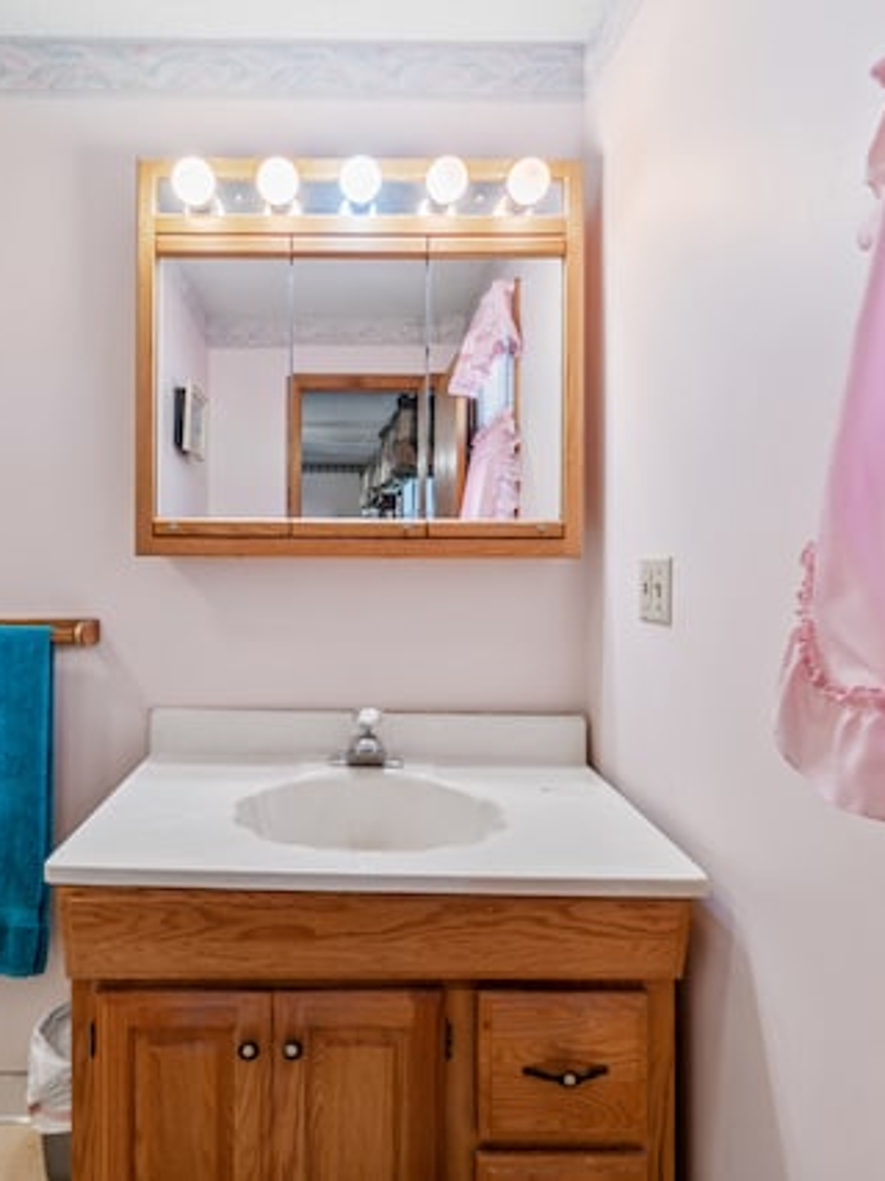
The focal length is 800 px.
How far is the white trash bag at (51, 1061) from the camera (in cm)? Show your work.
Edges: (52, 1007), (52, 1134)
Actual size ≈ 23.2 cm
Apparent size = 1134 - 1007 = 127 px
Distance from the camera = focal length · actual size / apparent size = 800 · 23.2 / 127 = 146.1 cm
